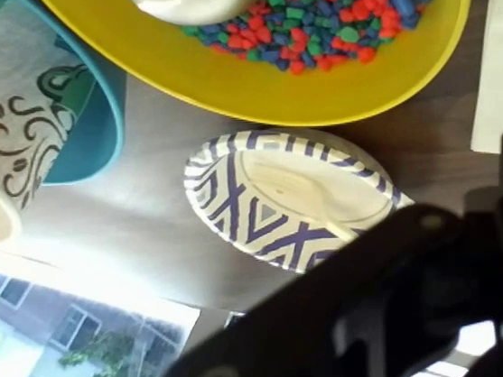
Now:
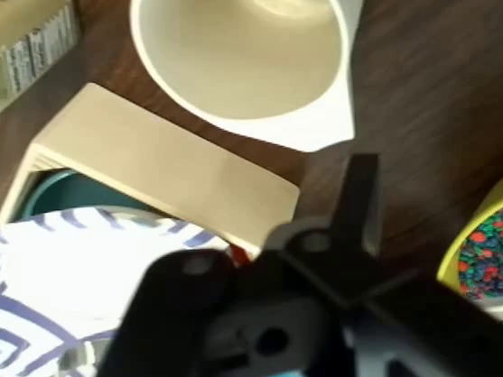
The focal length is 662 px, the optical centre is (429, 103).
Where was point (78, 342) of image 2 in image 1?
out of view
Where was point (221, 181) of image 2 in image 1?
out of view
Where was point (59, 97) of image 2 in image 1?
out of view
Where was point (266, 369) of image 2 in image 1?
on the gripper
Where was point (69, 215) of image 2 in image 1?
out of view
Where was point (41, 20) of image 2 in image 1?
out of view
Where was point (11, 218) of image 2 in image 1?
out of view
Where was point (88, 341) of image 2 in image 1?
out of view
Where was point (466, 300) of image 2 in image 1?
on the gripper
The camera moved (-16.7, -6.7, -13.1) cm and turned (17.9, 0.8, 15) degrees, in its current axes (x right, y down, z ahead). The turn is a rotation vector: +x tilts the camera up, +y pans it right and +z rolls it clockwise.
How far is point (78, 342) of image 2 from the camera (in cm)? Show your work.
In image 1: out of view, so can't triangulate
Depth by eye ~ 38.0 cm
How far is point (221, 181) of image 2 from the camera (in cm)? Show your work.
In image 1: out of view, so can't triangulate
Depth by eye ~ 37.2 cm
